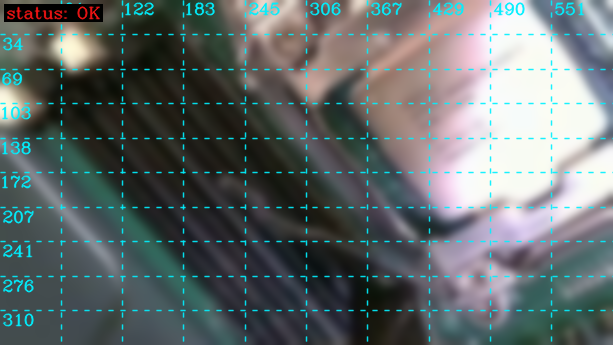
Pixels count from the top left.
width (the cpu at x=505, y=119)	42 mm
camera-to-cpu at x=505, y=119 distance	152 mm
